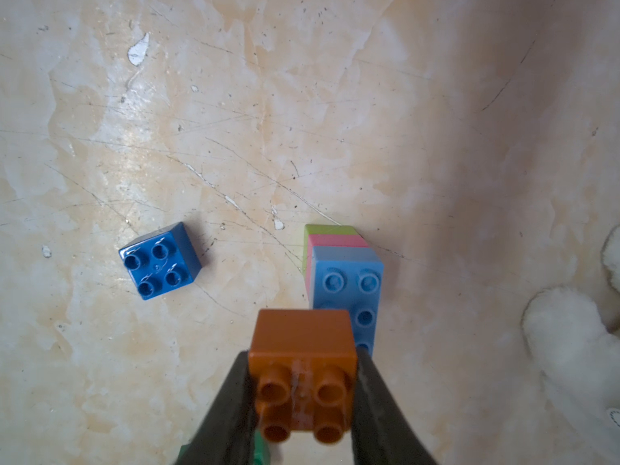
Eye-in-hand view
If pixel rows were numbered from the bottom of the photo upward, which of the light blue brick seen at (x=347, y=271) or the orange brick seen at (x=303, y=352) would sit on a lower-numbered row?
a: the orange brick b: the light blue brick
a
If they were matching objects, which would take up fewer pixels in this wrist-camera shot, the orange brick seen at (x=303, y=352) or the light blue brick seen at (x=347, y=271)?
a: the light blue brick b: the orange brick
a
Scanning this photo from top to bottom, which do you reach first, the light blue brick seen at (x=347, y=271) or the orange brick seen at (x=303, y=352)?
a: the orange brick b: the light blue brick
b
